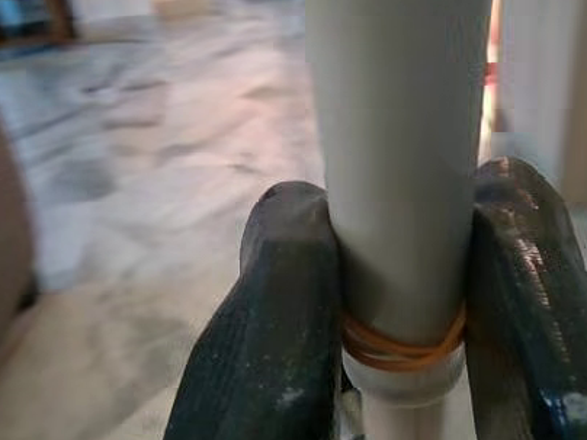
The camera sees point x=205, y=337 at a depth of 0.080 m.
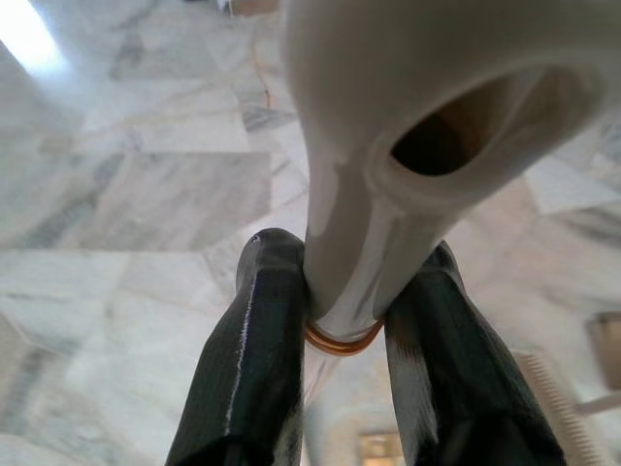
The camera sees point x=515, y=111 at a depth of 0.065 m.
